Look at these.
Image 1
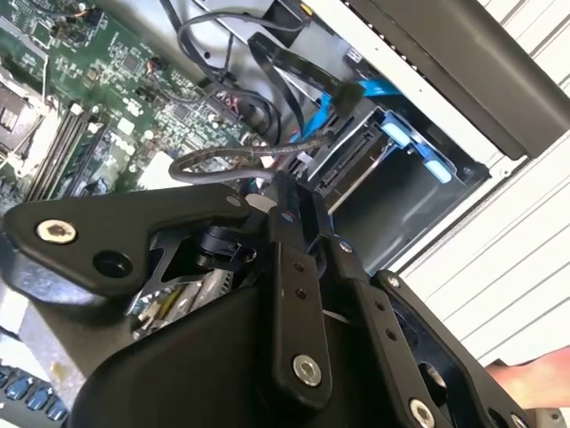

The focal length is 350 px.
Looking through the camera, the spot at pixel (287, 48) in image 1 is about 22.6 centimeters away.
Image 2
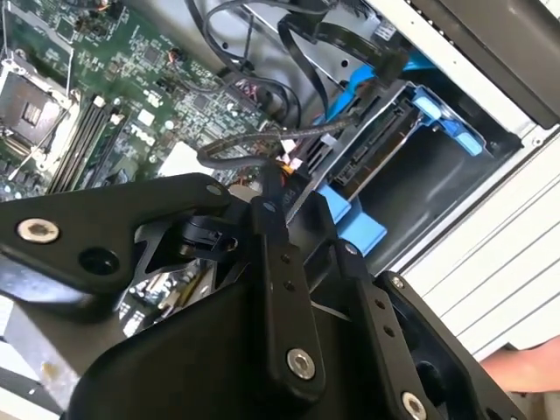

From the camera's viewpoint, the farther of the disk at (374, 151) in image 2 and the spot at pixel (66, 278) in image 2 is the disk at (374, 151) in image 2.
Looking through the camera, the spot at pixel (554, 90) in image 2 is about 16.5 centimeters away.
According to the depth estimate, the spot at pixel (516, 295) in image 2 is 40.2 centimeters from the camera.
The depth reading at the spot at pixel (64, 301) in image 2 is 6.7 centimeters.
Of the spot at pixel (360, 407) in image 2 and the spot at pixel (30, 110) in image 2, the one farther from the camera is the spot at pixel (30, 110) in image 2.
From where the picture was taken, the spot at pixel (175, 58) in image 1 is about 31.7 centimeters away.
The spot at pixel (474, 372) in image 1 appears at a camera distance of 9.0 centimeters.
